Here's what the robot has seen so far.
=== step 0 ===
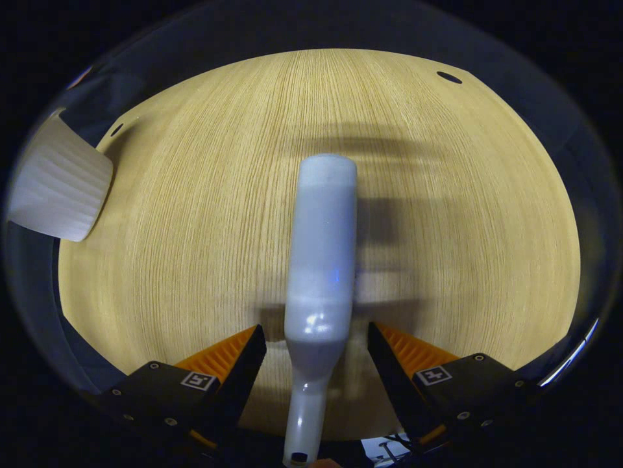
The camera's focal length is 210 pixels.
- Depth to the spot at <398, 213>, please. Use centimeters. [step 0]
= 15.0
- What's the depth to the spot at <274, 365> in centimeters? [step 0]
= 13.1
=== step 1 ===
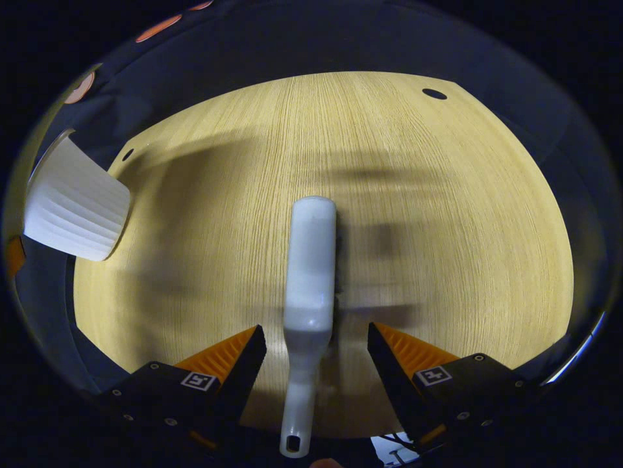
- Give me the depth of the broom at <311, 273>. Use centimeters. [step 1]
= 14.3
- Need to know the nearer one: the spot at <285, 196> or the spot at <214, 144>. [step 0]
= spot at <285, 196>
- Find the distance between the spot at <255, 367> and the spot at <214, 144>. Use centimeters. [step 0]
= 24.0
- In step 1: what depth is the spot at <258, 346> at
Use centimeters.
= 12.7
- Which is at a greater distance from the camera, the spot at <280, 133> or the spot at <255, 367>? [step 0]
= spot at <280, 133>
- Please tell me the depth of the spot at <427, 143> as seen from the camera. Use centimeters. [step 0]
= 16.4
